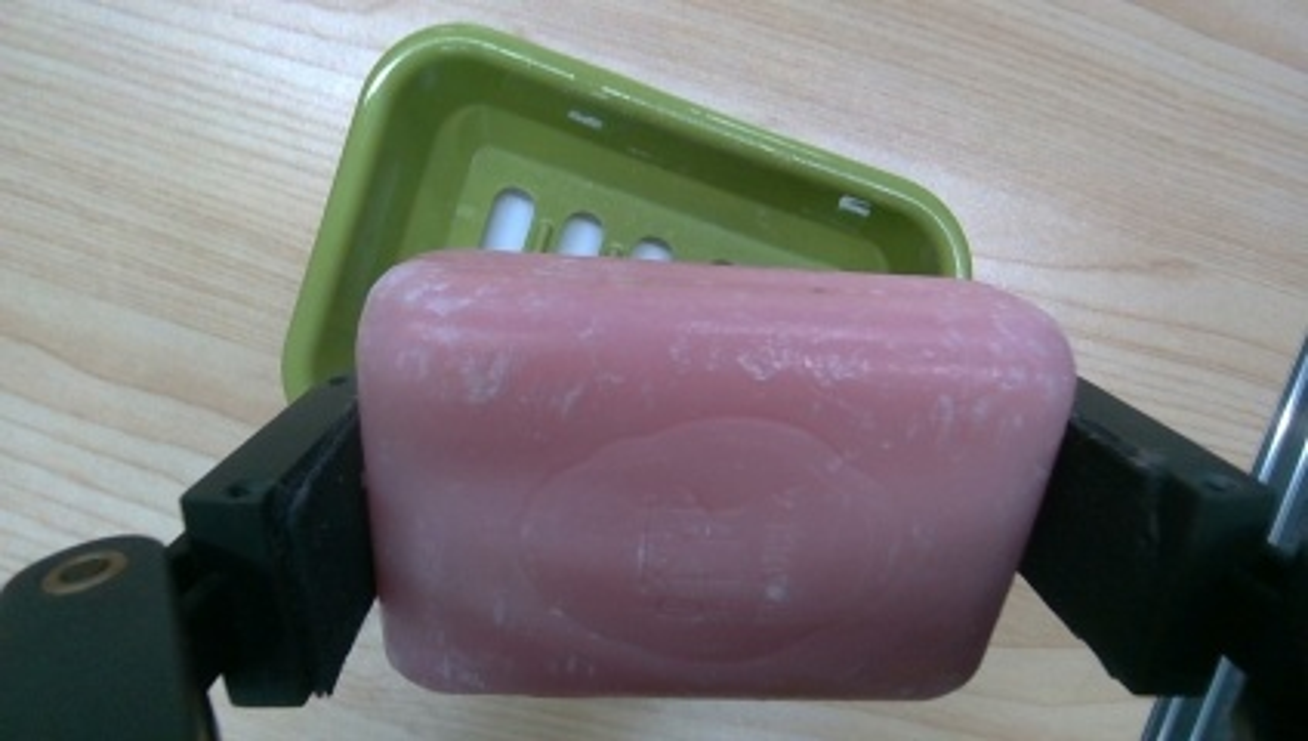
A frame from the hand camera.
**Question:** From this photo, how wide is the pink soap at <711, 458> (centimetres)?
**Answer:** 4.8 cm.

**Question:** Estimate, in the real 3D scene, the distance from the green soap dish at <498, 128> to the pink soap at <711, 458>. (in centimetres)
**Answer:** 11.5 cm.

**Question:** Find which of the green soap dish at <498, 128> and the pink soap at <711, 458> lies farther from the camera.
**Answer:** The green soap dish.

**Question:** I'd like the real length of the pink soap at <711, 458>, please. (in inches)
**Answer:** 2.9 in.

